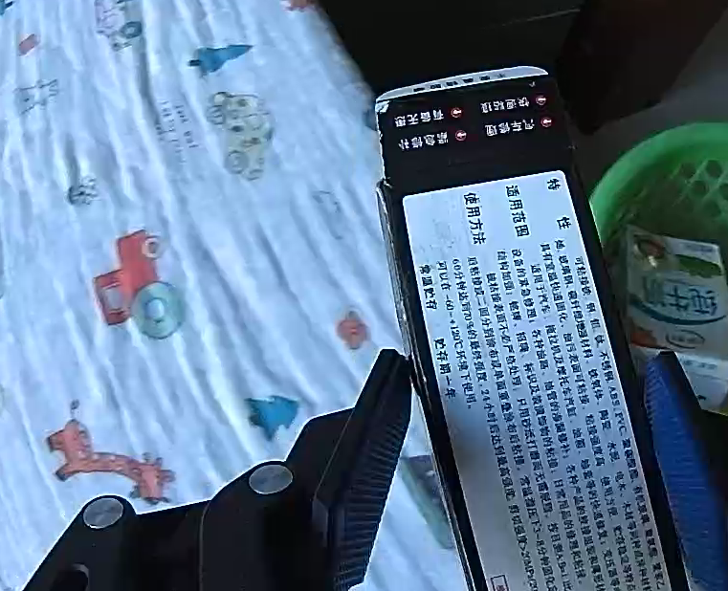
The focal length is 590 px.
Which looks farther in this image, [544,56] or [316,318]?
[544,56]

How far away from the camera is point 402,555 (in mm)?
187

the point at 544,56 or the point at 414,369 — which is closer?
the point at 414,369

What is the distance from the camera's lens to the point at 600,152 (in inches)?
48.06

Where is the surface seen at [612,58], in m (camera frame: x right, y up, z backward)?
(0.489, 0.479, -1.045)

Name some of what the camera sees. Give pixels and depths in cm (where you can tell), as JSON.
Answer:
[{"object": "long black box", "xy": [524, 363], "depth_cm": 11.2}, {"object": "desk", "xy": [0, 171]}, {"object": "milk carton", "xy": [682, 297], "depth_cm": 28.8}]

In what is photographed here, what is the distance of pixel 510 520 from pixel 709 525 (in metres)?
0.04

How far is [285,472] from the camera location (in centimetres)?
8.9

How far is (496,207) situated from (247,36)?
20.6cm

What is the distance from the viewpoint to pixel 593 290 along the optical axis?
0.372 feet

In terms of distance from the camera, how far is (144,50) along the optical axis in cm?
26.4

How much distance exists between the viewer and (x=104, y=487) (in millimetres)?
189

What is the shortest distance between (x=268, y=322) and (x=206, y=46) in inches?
5.73

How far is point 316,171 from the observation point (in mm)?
243

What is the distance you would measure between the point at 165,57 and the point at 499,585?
263 millimetres

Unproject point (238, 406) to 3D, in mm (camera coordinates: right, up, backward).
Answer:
(-45, -39, -204)

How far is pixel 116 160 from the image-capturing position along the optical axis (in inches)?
9.41

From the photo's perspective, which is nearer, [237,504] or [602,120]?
[237,504]
